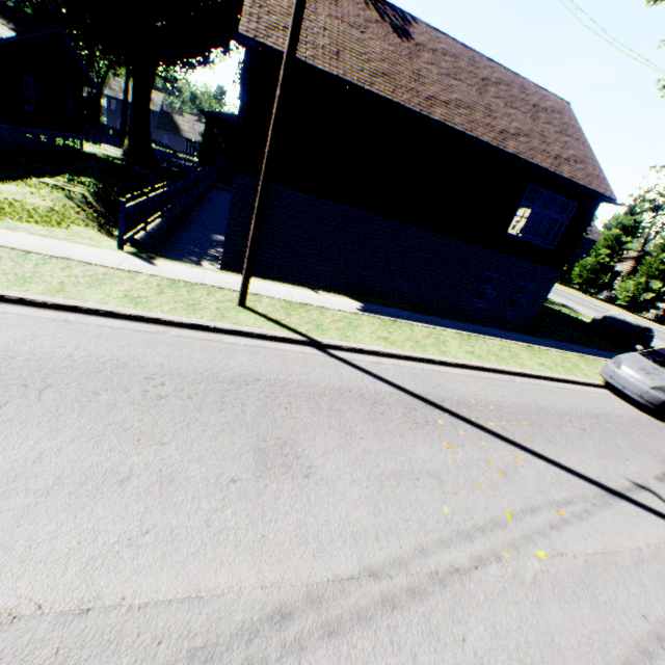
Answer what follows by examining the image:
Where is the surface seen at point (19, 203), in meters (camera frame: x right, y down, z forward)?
(-9.28, -3.83, 9.85)

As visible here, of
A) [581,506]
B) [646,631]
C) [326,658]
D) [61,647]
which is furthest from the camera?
[581,506]

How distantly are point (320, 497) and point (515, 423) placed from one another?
15.0 ft

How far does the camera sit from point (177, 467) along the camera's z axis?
342 centimetres

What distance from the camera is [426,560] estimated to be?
328cm

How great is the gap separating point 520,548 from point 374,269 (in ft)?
36.1

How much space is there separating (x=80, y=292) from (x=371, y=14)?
48.2ft

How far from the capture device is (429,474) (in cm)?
440

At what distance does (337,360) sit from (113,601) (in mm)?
4777

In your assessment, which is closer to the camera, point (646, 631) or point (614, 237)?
point (646, 631)

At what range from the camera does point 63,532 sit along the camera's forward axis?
8.56ft

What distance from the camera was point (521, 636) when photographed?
9.48 feet

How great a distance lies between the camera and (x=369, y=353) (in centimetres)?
730

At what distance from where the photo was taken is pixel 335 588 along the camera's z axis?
111 inches

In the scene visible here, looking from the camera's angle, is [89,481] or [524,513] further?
[524,513]

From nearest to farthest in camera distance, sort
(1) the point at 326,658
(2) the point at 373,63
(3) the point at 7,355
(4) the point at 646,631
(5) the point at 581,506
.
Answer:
(1) the point at 326,658
(4) the point at 646,631
(3) the point at 7,355
(5) the point at 581,506
(2) the point at 373,63

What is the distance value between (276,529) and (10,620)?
1826mm

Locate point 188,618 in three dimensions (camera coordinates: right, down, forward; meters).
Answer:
(-1.02, 2.03, 2.36)

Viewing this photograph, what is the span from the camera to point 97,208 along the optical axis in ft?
44.1

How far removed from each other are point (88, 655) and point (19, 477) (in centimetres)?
164

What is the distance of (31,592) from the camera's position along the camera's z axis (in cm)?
224

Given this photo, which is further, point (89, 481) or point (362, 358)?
point (362, 358)

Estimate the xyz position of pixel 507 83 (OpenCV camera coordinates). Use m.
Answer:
(8.03, -11.42, 15.26)
